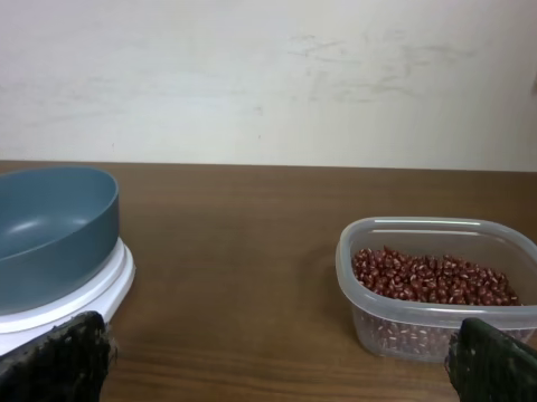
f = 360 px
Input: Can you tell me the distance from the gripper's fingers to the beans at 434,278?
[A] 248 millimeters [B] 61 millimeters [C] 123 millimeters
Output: [A] 248 millimeters
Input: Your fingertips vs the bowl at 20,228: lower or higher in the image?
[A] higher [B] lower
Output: [B] lower
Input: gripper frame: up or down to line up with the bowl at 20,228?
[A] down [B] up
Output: [A] down
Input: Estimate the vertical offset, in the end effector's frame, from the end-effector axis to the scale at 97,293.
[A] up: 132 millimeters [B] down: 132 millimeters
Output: [B] down: 132 millimeters
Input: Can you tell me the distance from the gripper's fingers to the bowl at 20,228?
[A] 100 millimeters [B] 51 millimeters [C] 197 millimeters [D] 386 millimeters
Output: [D] 386 millimeters
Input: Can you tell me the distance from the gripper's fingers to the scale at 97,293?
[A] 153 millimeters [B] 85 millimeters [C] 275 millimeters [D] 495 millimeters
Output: [C] 275 millimeters
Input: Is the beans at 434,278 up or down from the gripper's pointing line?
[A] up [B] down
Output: [B] down
